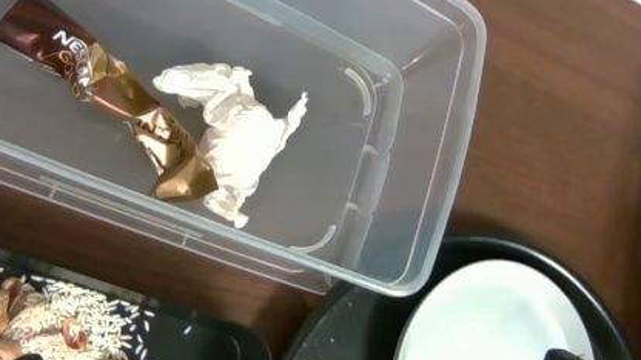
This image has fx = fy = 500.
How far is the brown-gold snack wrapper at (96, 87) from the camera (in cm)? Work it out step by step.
True span ≈ 14.5 cm
Opposite edges: (13, 6), (205, 194)
Apparent span = √((205 - 13)² + (194 - 6)²) = 269 px
Depth = focal length × true span / apparent span = 500 × 14.5 / 269 = 27.0 cm
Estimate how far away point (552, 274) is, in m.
0.410
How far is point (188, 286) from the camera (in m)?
0.327
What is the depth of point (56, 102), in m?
0.313
